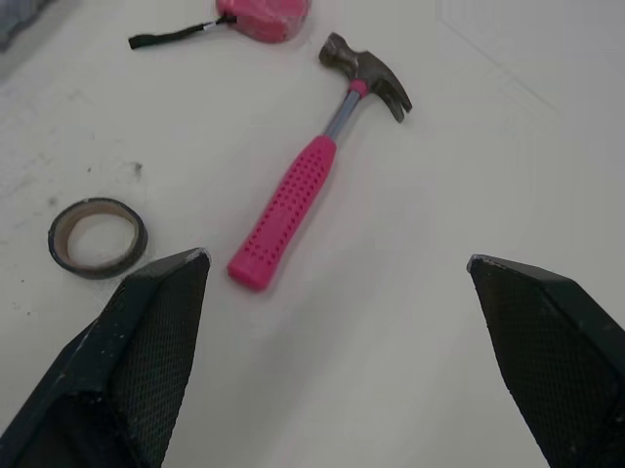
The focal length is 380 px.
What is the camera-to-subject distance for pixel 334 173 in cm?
23.3

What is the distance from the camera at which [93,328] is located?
0.062m

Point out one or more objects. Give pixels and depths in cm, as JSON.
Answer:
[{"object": "hammer", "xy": [312, 190], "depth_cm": 21.7}]

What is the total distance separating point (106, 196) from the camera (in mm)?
200

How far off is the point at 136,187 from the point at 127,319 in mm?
160

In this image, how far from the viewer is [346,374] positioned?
19.7 centimetres

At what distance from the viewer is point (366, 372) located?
19.9cm

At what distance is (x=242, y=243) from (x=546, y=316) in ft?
0.526

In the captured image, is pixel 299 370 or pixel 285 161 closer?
pixel 299 370

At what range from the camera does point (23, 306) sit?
0.177 m

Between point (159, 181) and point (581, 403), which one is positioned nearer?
point (581, 403)

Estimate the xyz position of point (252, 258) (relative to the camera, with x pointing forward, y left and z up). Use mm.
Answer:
(195, 31, -11)

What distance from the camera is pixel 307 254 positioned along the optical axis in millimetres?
214

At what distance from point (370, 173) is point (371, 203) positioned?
0.067 ft

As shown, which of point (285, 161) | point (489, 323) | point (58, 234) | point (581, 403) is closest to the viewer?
point (581, 403)

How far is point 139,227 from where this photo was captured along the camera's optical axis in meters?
0.191

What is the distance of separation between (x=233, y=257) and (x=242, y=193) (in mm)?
41

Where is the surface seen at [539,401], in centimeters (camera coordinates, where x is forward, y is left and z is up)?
(7.2, -4.3, -3.2)
